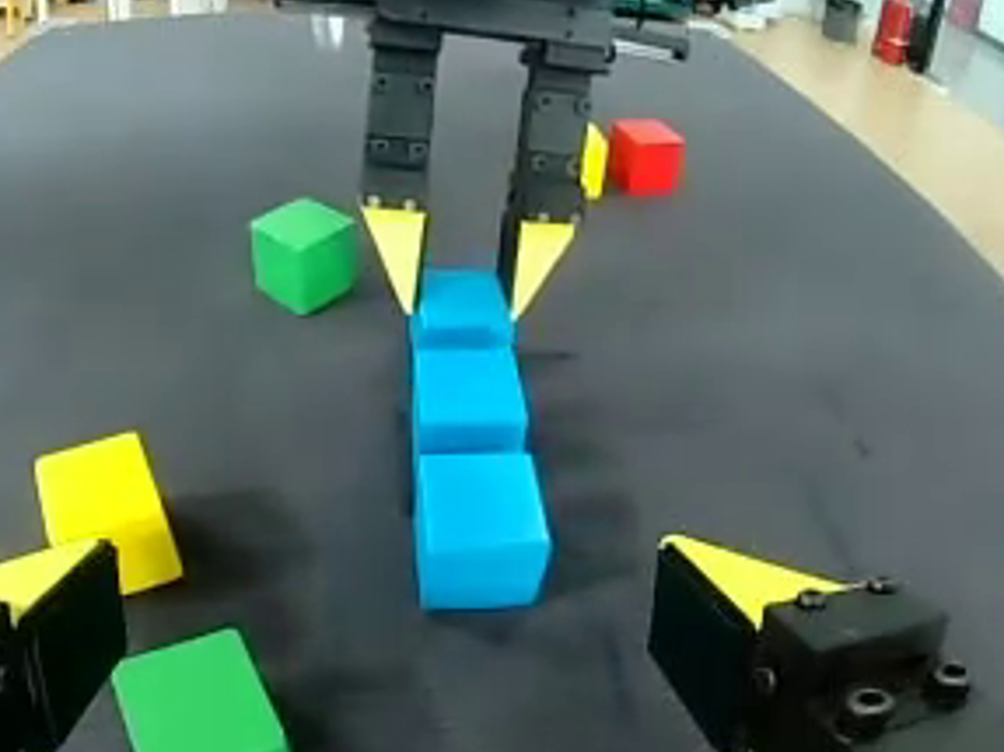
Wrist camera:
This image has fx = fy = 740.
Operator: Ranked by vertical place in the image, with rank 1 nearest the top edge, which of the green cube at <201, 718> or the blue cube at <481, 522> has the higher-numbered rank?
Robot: the green cube
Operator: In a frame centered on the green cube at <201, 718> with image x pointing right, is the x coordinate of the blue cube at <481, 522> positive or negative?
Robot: positive
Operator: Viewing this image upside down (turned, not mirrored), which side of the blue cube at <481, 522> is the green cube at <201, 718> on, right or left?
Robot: right
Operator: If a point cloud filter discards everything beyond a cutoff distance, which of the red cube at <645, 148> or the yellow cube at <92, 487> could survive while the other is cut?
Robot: the yellow cube
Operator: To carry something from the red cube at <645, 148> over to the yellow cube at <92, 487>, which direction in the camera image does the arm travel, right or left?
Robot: left
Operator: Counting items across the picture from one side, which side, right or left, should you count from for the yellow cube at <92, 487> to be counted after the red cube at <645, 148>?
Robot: right
